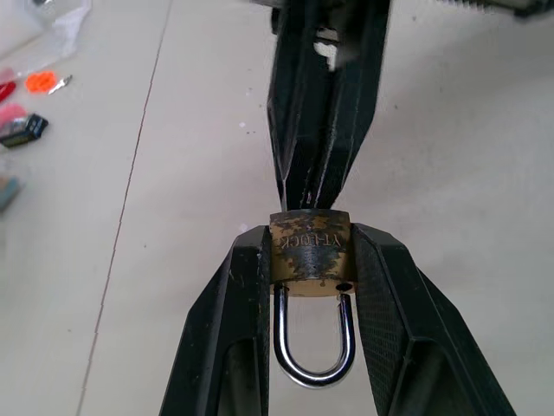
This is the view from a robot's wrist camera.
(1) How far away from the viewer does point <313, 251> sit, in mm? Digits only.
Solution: 90
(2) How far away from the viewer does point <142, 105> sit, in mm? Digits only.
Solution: 327
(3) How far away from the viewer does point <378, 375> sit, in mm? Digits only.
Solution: 71
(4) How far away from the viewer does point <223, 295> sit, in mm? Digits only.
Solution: 67
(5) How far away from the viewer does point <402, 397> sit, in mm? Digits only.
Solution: 64
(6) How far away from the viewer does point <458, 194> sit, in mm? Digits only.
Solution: 175
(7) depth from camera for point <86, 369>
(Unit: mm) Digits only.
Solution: 199
